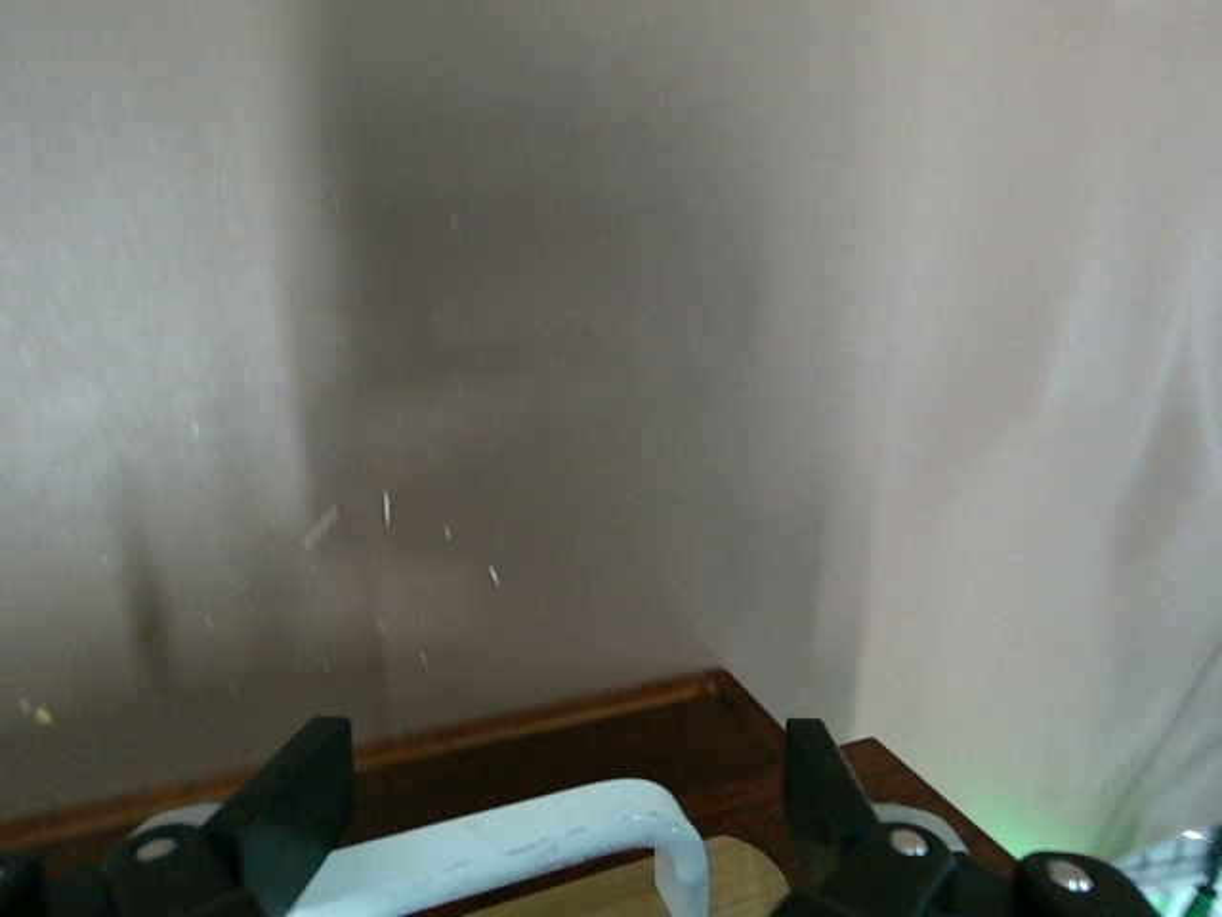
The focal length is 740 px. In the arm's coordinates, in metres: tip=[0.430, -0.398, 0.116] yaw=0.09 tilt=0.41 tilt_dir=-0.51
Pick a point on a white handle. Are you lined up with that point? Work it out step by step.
White handle: at (575, 831)
Going straight down, the gripper lands at: (570, 746)
Gap right in the picture ≈ -0.007 m
Gap up in the picture ≈ 0.002 m
Picture right, in the arm's axes = (cos(yaw), sin(yaw)) = (cos(0.09), sin(0.09)) = (0.996, 0.090)
Picture up, in the arm's axes = (-sin(yaw), cos(yaw)) = (-0.090, 0.996)
Move = gap right × picture right + gap up × picture up = -0.007 × (0.996, 0.090) + 0.002 × (-0.090, 0.996) = (-0.007, 0.001) m
New position = tip + move = (0.430, -0.398) + (-0.007, 0.001) = (0.423, -0.397) m
Length of the move = √((-0.007)² + 0.001²) = 0.007 m
Lined up (within 0.02 m)? 0.007 < 0.02, so yes
